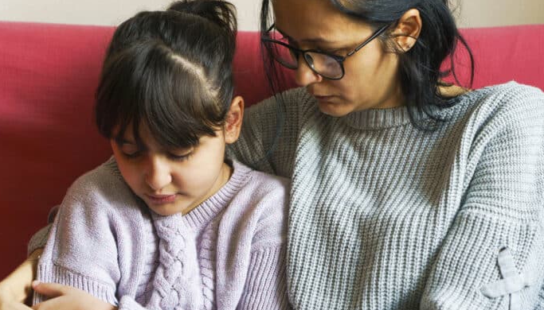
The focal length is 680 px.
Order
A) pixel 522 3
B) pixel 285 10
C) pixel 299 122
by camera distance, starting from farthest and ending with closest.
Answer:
pixel 522 3 > pixel 299 122 > pixel 285 10

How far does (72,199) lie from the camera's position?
1.23m

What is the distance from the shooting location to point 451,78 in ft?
4.60

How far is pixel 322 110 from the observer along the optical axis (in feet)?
3.87

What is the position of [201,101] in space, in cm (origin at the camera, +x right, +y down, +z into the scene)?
(-11, -9, 109)

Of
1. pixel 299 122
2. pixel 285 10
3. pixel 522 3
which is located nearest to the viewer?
pixel 285 10

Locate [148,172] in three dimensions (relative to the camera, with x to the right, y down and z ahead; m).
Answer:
(-0.20, 0.03, 1.08)

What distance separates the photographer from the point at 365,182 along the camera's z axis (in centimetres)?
121

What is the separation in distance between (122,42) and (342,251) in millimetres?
512

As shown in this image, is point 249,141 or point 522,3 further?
point 522,3

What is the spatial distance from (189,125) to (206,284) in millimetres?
292

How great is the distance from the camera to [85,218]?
3.94 feet

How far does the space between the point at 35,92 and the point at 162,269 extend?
516 millimetres

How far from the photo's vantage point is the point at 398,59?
116cm

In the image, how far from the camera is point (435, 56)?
1187 mm

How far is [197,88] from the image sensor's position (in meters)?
1.08

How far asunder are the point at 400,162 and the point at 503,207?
207mm

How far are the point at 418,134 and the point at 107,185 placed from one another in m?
0.56

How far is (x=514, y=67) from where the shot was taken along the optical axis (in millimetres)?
1375

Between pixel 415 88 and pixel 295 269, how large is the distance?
374 mm

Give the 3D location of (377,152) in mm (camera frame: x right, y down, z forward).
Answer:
(189, -5, 1209)

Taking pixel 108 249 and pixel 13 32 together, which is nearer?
pixel 108 249
